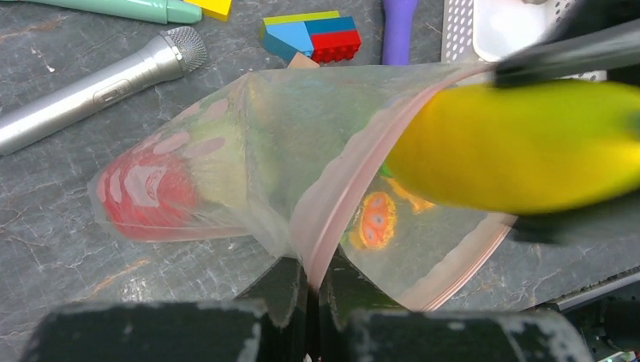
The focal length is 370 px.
The distance between the camera and the surface at <511, 196> comes out to 7.7 cm.
The distance between the camera and the surface at <596, 345> comes out to 46.9 cm.
The distance from the camera to the surface at <112, 101> is 36.7 cm.
The distance between the lens and the surface at <218, 269> is 37.2 cm.
The distance between the lens and the surface at <137, 26> is 41.1 cm.
For the surface at <101, 106> versus the surface at <587, 221>, the deeper object is the surface at <101, 106>.
The 3D distance between the surface at <587, 221> and the surface at <137, 26> comes to 46.0 cm.
The 3D distance between the surface at <511, 196> and the surface at <218, 269> comes to 33.9 cm.
